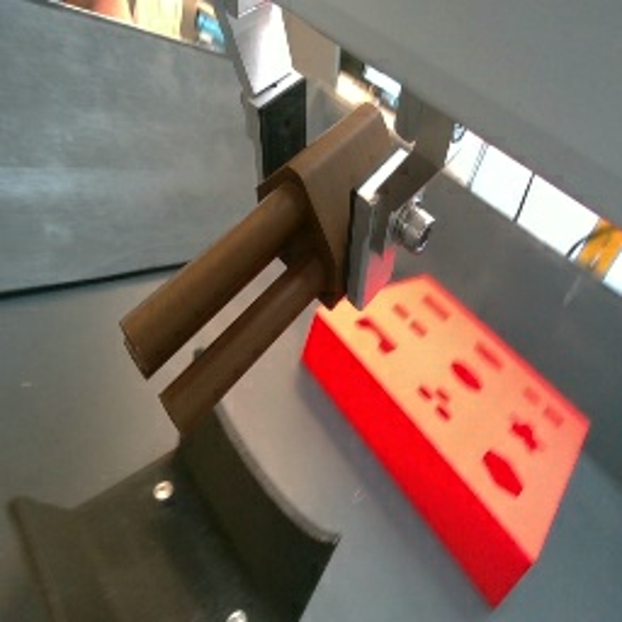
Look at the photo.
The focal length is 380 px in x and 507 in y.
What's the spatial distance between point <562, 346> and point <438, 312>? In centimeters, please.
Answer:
~16.8 centimeters.
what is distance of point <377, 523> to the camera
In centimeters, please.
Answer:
~29.6 centimeters.
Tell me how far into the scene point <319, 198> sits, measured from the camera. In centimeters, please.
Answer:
~11.5 centimeters.
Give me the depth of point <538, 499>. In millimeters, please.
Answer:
~300 millimeters.
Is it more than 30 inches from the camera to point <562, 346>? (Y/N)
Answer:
N.
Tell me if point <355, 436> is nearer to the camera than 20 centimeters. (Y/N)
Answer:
N.
